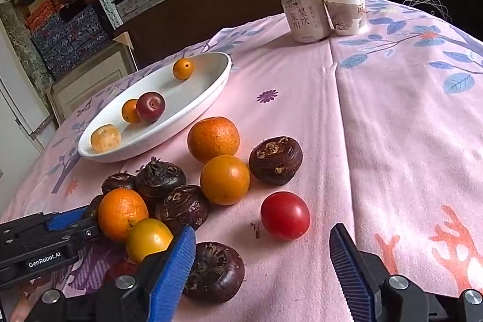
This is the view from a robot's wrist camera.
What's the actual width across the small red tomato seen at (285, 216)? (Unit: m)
0.029

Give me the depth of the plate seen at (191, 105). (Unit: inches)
10.9

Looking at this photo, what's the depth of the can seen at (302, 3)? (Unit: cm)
35.4

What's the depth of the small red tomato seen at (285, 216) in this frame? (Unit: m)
0.155

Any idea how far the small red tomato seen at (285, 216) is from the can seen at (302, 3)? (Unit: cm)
33.4

